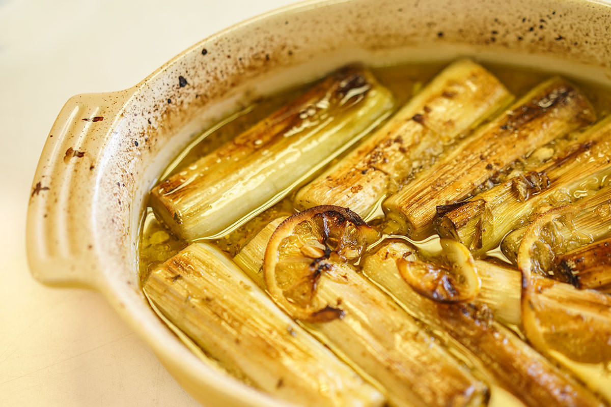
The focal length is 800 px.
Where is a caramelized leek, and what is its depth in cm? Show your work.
Position in the image: (272, 155)
Endpoints: (165, 223), (384, 88)
Size in the image = sqrt((384 - 165)**2 + (223 - 88)**2) = 257 px
Physical size ~ 10.8 cm
Distance = focal length * physical size / size in the image = 800 * 10.8 / 257 = 33.6 cm
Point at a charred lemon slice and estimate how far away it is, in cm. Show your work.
Position in the image: (312, 257)
Endpoints: (280, 306), (345, 208)
Size in the image = sqrt((345 - 280)**2 + (306 - 208)**2) = 118 px
Physical size ~ 4.4 cm
Distance = focal length * physical size / size in the image = 800 * 4.4 / 118 = 29.8 cm
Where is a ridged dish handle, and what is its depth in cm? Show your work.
Position in the image: (70, 190)
Endpoints: (51, 284), (89, 93)
Size in the image = sqrt((89 - 51)**2 + (284 - 93)**2) = 195 px
Physical size ~ 6.8 cm
Distance = focal length * physical size / size in the image = 800 * 6.8 / 195 = 27.9 cm
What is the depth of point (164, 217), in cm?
32.9
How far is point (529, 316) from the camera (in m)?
0.279
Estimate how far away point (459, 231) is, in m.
0.305
